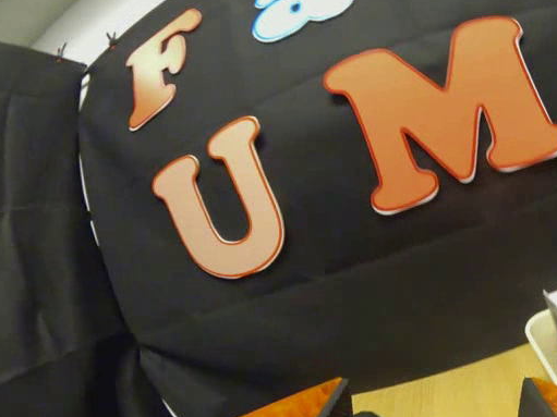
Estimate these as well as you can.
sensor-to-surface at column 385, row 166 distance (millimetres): 568
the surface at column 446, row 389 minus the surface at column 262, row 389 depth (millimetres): -260
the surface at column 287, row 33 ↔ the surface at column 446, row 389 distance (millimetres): 849
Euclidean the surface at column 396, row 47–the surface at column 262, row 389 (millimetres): 922
